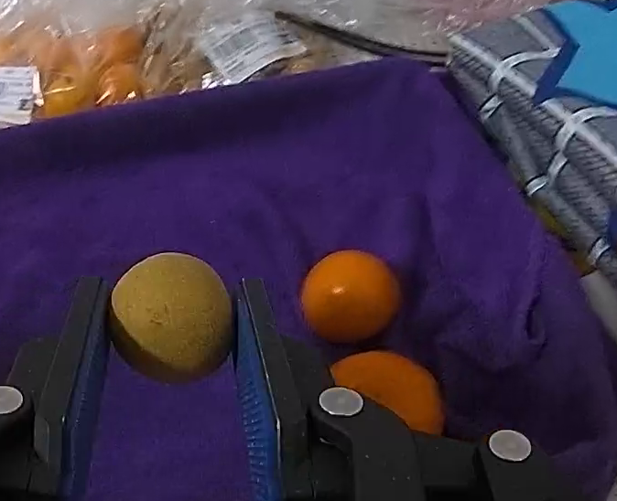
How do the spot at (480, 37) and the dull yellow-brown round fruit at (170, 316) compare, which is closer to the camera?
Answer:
The dull yellow-brown round fruit at (170, 316) sits closer.
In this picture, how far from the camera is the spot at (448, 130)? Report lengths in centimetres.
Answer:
Estimated at 23.1 centimetres.
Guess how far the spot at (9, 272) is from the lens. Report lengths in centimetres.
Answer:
It's about 22.9 centimetres away.
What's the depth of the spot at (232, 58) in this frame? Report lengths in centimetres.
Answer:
It's roughly 29.4 centimetres from the lens.
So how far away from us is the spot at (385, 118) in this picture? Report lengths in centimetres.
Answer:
Somewhere near 26.0 centimetres.
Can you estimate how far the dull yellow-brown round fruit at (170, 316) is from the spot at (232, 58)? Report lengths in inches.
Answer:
Somewhere around 8.8 inches.
